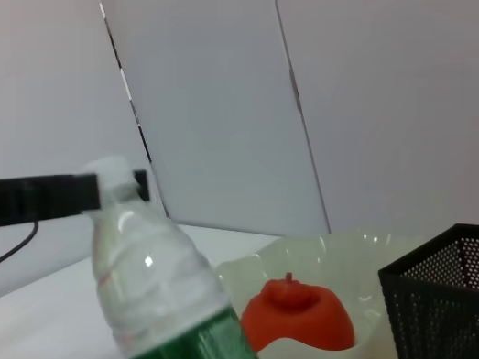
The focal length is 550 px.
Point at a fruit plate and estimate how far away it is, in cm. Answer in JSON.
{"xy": [360, 251], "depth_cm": 51.6}
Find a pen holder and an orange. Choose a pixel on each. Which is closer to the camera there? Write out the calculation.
Pen holder: at (442, 320), depth: about 27.6 cm
Orange: at (300, 315), depth: about 40.6 cm
Depths: 27.6 < 40.6
Closer to the camera: pen holder
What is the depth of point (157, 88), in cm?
86.9
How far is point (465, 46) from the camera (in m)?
0.454
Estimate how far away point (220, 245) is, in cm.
79.1
